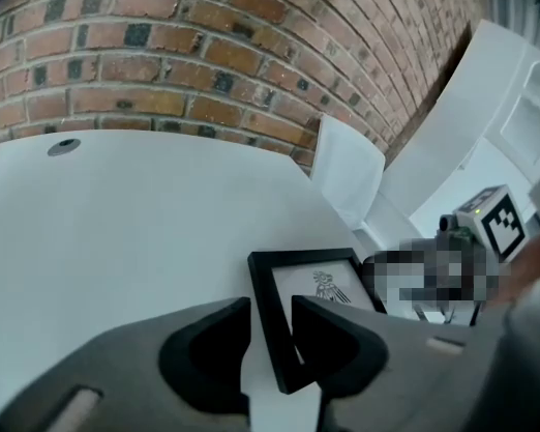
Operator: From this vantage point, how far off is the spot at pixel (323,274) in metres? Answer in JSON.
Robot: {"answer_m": 0.159}
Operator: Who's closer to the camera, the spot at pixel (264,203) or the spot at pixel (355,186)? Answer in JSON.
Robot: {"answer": "spot at pixel (264,203)"}
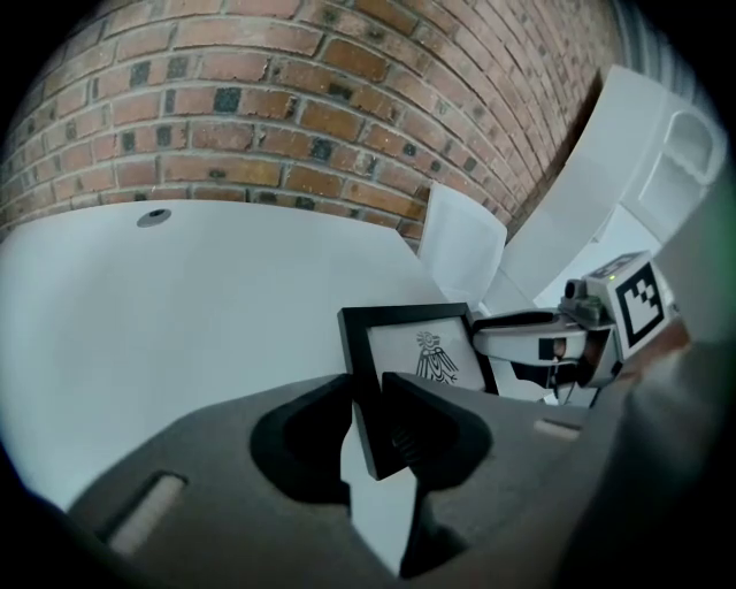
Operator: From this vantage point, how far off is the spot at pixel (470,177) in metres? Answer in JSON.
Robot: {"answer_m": 0.395}
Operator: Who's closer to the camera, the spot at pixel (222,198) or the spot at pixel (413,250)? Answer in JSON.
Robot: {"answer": "spot at pixel (222,198)"}
